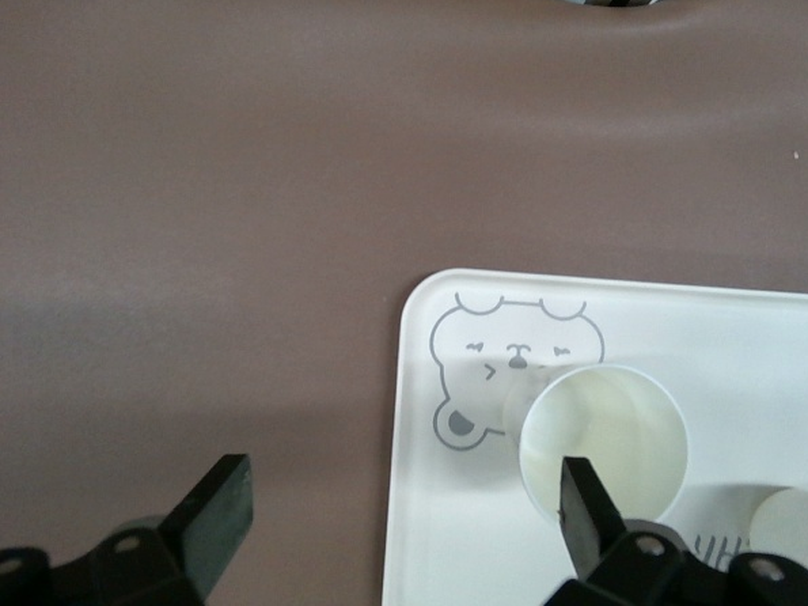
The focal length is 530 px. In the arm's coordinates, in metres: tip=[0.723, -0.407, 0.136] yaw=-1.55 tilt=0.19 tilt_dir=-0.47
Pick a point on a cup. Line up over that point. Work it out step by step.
Cup: at (607, 415)
Going straight down, the gripper lands at: (400, 417)
Offset right in the picture ~ 0.119 m
Offset up in the picture ~ -0.003 m
Picture right, in the arm's axes = (cos(yaw), sin(yaw)) = (cos(-1.55), sin(-1.55)) = (0.021, -1.000)
Picture up, in the arm's axes = (-sin(yaw), cos(yaw)) = (1.000, 0.021)
Move = offset right * picture right + offset up * picture up = 0.119 * (0.021, -1.000) + (-0.003) * (1.000, 0.021) = (-0.001, -0.119) m
Target = tip + move = (0.723, -0.407) + (-0.001, -0.119) = (0.722, -0.526) m
Length of the move = sqrt((-0.001)**2 + (-0.119)**2) = 0.119 m
Lined up before the move (within 0.02 m)? 0.119 >= 0.02, so no
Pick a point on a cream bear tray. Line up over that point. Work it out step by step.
Cream bear tray: at (765, 371)
Going straight down, the gripper lands at: (400, 417)
Offset right in the picture ~ 0.222 m
Offset up in the picture ~ 0.018 m
Picture right, in the arm's axes = (cos(yaw), sin(yaw)) = (cos(-1.55), sin(-1.55)) = (0.021, -1.000)
Picture up, in the arm's axes = (-sin(yaw), cos(yaw)) = (1.000, 0.021)
Move = offset right * picture right + offset up * picture up = 0.222 * (0.021, -1.000) + 0.018 * (1.000, 0.021) = (0.023, -0.222) m
Target = tip + move = (0.723, -0.407) + (0.023, -0.222) = (0.746, -0.629) m
Length of the move = sqrt(0.023**2 + (-0.222)**2) = 0.223 m
Lined up before the move (within 0.02 m)? 0.223 >= 0.02, so no
